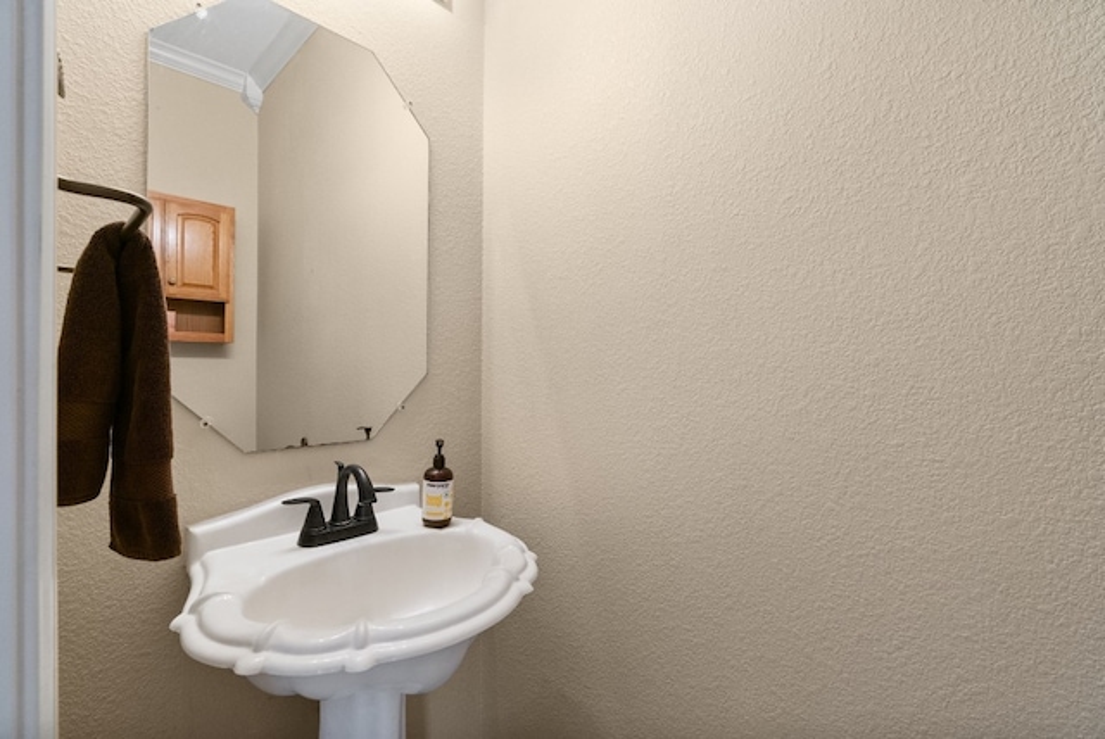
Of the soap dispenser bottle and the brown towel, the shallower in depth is the brown towel.
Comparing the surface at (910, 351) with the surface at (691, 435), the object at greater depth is the surface at (691, 435).
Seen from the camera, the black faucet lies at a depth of 43.3 inches.
